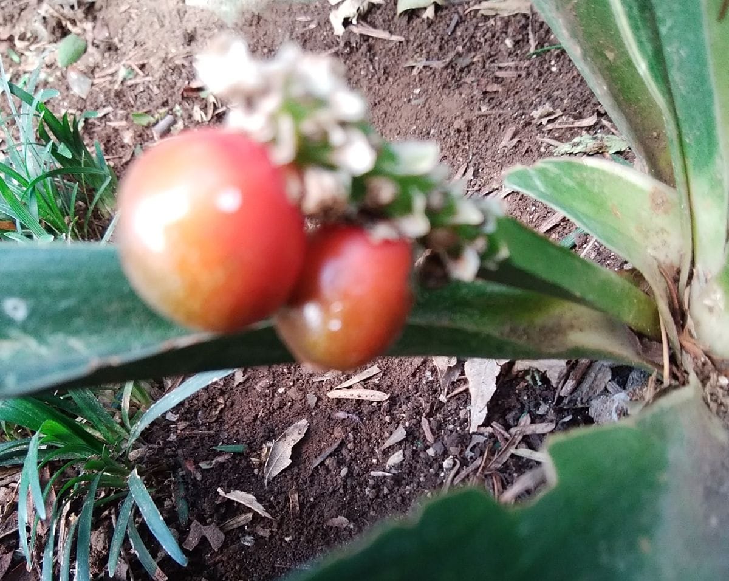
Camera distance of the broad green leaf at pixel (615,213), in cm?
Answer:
Roughly 38.5cm from the viewpoint.
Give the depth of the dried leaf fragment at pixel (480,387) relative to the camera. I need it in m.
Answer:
Somewhere near 0.458m.
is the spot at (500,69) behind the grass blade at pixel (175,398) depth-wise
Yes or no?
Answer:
Yes
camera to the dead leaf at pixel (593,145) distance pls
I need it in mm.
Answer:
Its depth is about 509mm.
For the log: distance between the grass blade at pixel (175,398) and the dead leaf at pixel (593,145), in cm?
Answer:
Looks like 27.0cm.
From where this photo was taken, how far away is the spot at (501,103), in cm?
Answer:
Approximately 54.9cm.
